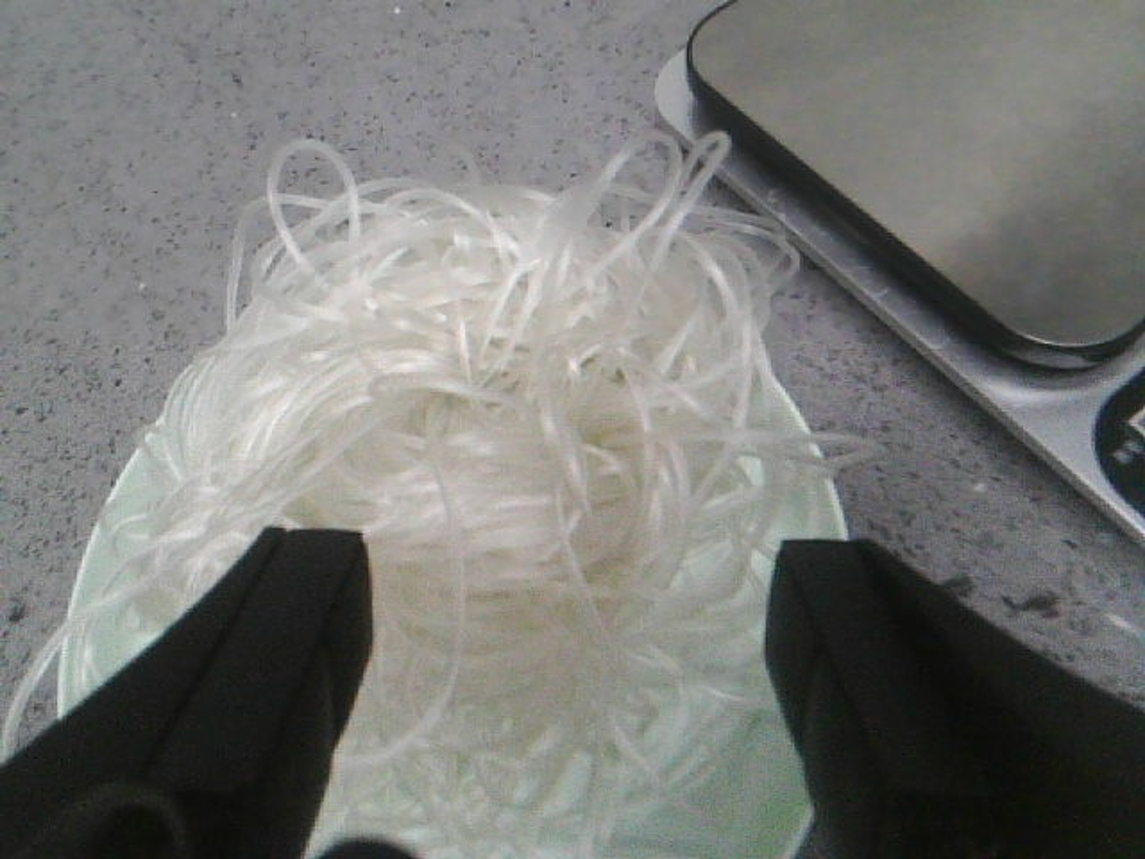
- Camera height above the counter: 209 millimeters
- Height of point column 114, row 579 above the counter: 17 millimeters
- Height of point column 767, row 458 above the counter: 24 millimeters
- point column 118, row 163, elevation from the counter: 0 millimeters
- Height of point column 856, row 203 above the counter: 36 millimeters
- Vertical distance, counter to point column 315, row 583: 119 millimeters
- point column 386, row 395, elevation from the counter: 69 millimeters
